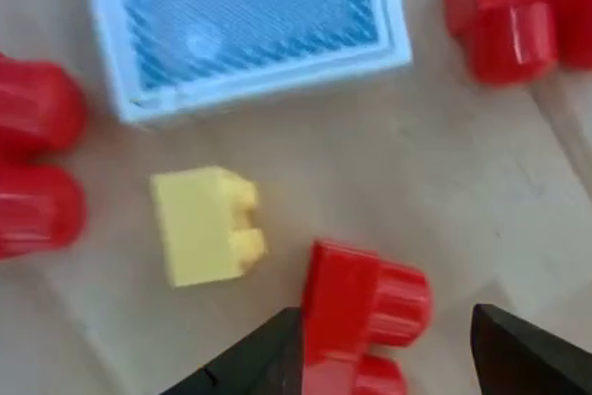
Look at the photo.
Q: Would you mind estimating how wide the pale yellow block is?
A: about 2.4 cm
